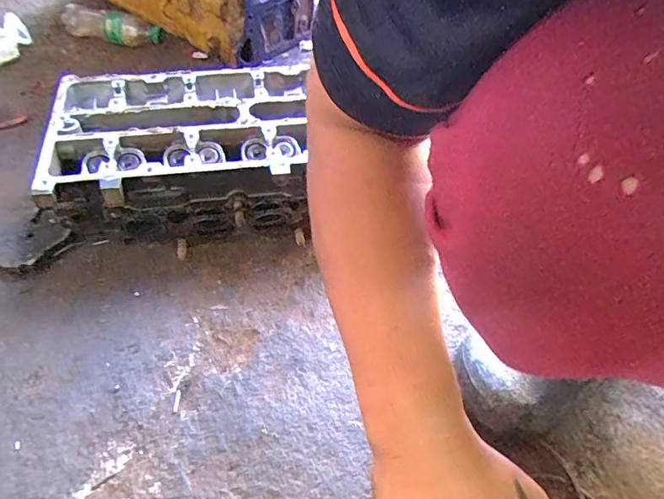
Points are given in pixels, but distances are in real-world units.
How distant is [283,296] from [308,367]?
0.309ft

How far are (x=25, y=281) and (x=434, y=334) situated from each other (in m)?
0.466

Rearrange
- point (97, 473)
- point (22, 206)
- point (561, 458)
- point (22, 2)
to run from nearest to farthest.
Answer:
point (97, 473), point (561, 458), point (22, 206), point (22, 2)

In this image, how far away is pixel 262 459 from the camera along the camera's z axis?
16.92 inches

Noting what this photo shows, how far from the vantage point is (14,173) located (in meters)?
0.659

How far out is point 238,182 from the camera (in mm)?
547

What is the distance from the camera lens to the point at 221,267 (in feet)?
1.866

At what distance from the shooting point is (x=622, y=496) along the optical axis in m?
0.440

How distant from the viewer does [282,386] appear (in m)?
0.477

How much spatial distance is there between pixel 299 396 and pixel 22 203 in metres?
0.447

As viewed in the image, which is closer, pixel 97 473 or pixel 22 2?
pixel 97 473

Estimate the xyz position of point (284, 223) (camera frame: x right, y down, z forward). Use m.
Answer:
(-0.058, -0.031, 0.588)

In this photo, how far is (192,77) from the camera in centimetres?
61.3

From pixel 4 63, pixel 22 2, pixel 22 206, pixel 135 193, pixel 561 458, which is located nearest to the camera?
pixel 561 458

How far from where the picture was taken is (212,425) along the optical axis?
44.7 centimetres

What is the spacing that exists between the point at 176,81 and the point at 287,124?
170 millimetres

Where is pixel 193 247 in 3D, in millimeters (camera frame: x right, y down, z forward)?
(-164, -2, 570)

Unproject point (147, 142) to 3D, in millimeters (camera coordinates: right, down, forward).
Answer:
(-209, -121, 540)

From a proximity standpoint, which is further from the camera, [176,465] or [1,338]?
[1,338]

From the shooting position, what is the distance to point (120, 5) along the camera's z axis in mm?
997

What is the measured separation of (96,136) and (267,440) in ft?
1.227

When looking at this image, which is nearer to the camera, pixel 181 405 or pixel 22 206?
pixel 181 405

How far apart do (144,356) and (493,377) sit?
1.092ft
